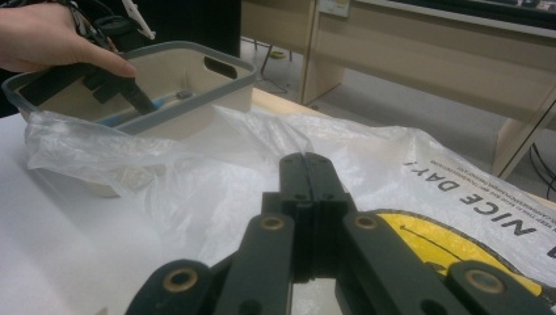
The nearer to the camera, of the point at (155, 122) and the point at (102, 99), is the point at (155, 122).
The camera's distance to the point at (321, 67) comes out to 1.9 meters.
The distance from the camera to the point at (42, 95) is 0.3 meters.
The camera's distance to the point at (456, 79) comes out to 1.4 meters.
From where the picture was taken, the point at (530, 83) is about 1.2 meters away.
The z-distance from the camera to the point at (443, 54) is 1.3 meters.
